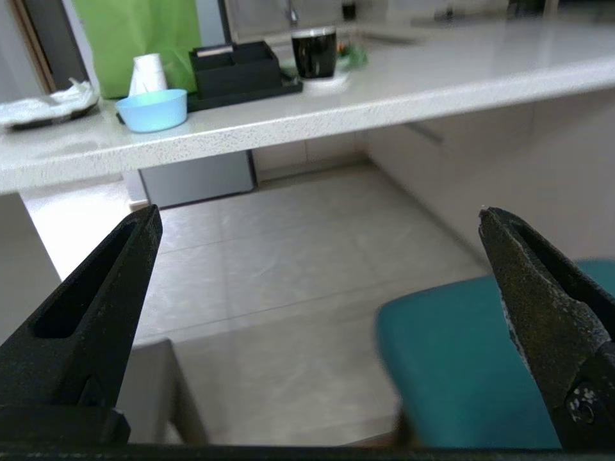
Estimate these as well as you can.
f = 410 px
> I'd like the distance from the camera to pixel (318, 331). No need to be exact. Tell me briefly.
Roughly 1.4 meters.
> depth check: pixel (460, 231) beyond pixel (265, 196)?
No
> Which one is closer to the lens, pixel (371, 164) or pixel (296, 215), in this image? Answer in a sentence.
Pretty sure it's pixel (296, 215).
